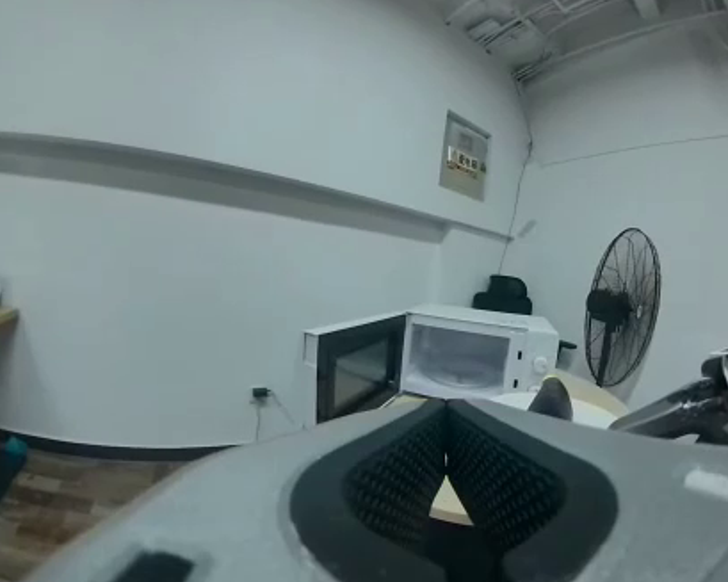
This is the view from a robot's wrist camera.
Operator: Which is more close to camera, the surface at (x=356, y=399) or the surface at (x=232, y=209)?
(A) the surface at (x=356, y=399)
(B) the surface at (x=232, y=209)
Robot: A
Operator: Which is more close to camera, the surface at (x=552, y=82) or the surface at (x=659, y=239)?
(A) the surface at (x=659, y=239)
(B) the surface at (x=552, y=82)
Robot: A
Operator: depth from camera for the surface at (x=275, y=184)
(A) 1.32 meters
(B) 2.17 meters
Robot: A
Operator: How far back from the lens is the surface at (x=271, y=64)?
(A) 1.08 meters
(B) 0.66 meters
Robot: A
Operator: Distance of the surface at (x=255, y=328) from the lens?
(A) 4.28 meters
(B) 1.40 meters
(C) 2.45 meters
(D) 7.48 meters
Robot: B
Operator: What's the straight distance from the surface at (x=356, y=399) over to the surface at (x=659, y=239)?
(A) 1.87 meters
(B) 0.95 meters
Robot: A
